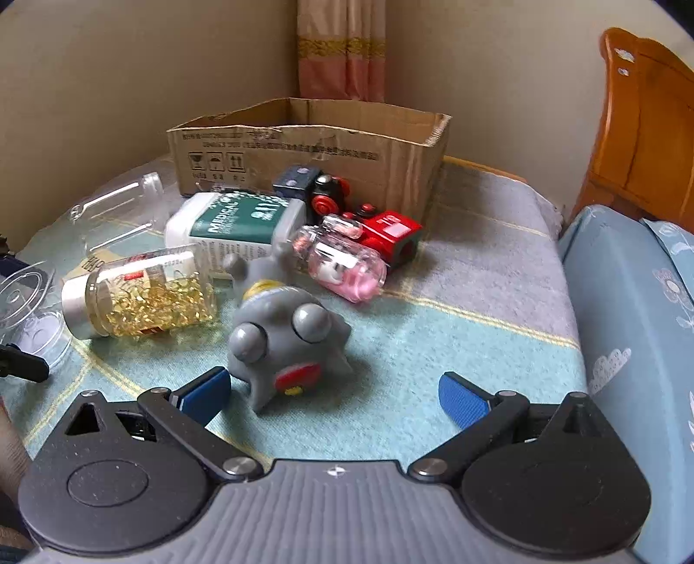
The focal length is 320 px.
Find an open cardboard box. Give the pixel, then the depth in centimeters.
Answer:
(304,143), 22.9 centimeters

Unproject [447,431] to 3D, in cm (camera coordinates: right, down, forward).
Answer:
(5.1, 6.2, 13.3)

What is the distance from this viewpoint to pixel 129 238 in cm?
25.2

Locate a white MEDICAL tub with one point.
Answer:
[234,230]

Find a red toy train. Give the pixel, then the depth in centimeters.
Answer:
(382, 230), 20.8 centimeters

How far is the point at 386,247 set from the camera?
206 millimetres

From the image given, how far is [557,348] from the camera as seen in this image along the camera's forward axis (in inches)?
6.63

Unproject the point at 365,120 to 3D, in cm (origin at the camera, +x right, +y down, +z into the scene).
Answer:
(4.3, -25.7, 41.8)

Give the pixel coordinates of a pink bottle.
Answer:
(343, 260)

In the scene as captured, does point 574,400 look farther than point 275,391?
No

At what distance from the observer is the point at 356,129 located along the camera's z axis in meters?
0.429

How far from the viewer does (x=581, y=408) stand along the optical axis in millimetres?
70

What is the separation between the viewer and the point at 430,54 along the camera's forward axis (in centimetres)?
80.1

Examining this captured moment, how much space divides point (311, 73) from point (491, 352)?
842mm

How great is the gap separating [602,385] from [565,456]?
0.570 m

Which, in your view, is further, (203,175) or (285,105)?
(285,105)

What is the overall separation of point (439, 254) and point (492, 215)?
11.4 centimetres

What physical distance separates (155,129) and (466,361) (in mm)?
604

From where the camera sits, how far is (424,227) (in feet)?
0.880

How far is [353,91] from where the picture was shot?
2.371 feet

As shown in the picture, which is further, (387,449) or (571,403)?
(387,449)
